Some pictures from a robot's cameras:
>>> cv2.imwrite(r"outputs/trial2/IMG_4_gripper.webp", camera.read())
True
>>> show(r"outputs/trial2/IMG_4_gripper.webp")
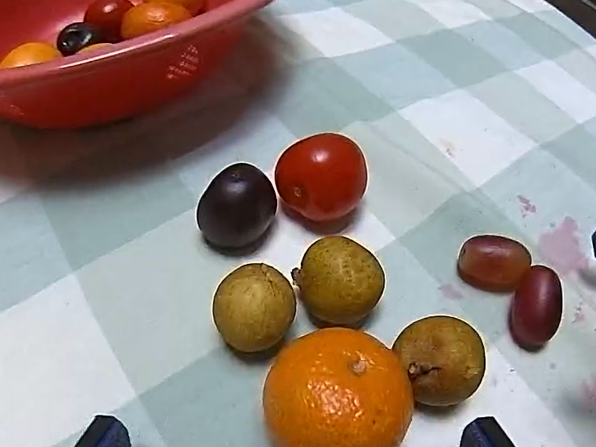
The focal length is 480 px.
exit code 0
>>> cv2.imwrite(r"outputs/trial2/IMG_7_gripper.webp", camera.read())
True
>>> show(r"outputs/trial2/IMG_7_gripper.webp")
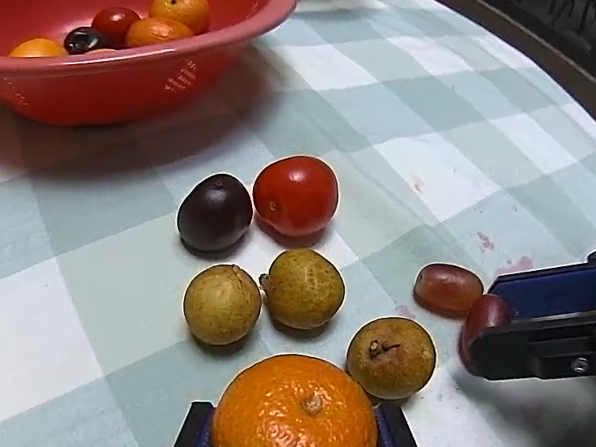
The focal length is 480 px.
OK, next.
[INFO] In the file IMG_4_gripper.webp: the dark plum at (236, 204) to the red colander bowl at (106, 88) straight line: 0.074 metres
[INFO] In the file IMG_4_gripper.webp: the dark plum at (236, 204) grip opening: 0.030 metres
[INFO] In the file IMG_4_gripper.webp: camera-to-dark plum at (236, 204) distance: 0.155 metres
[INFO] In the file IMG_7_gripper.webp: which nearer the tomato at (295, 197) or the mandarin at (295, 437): The mandarin
